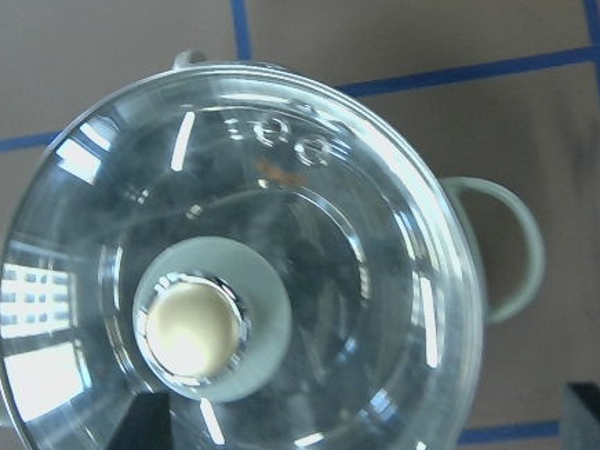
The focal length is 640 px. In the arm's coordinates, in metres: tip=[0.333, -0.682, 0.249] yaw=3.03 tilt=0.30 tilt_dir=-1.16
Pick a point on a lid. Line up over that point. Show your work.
Lid: pixel (330, 289)
Spot straight below the gripper: (389, 331)
Offset right in the image ≈ -0.030 m
Offset up in the image ≈ 0.021 m
Image right, in the arm's axes = (cos(yaw), sin(yaw)) = (cos(3.03), sin(3.03)) = (-0.994, 0.111)
Image up, in the arm's axes = (-sin(yaw), cos(yaw)) = (-0.111, -0.994)
Move = offset right · image right + offset up · image up = -0.030 · (-0.994, 0.111) + 0.021 · (-0.111, -0.994) = (0.027, -0.024) m
New position = tip + move = (0.333, -0.682) + (0.027, -0.024) = (0.360, -0.706) m
Length of the move = √(0.027² + (-0.024)²) = 0.036 m
Lined up to begin with (within 0.02 m)? 0.036 ≥ 0.02, so no
